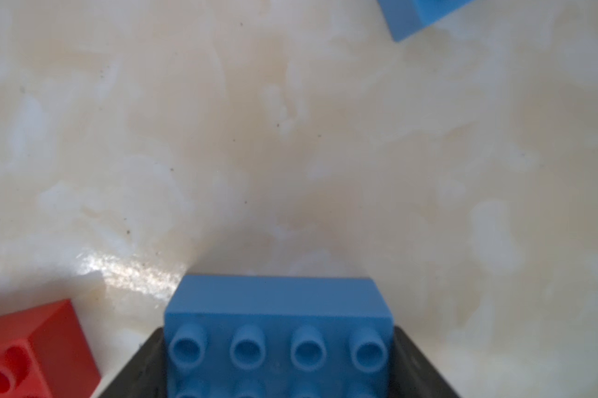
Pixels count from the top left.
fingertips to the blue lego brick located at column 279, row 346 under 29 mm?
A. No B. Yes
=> B
